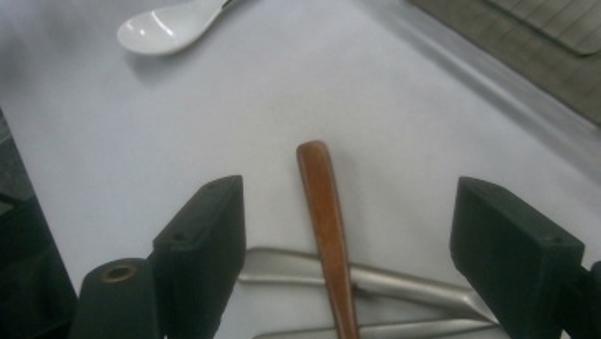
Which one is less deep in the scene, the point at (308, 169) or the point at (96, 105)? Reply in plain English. Going with the point at (308, 169).
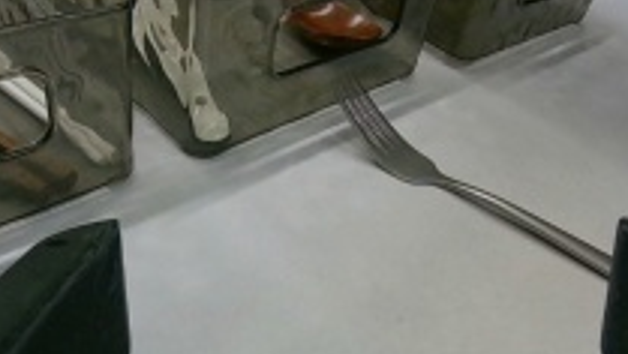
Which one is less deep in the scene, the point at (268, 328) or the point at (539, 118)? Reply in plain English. Going with the point at (268, 328).
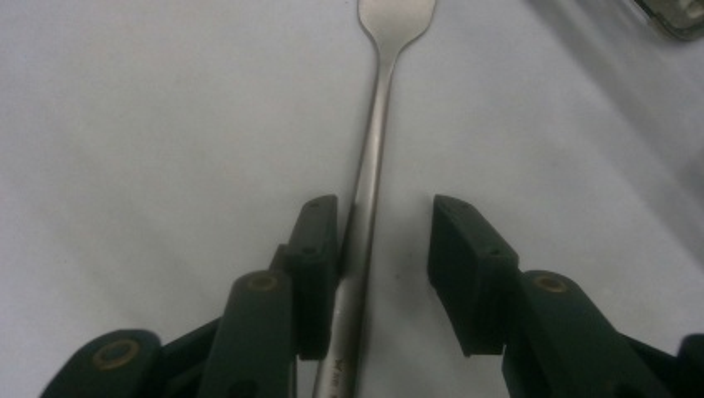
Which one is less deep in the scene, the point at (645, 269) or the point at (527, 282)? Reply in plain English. Going with the point at (527, 282).
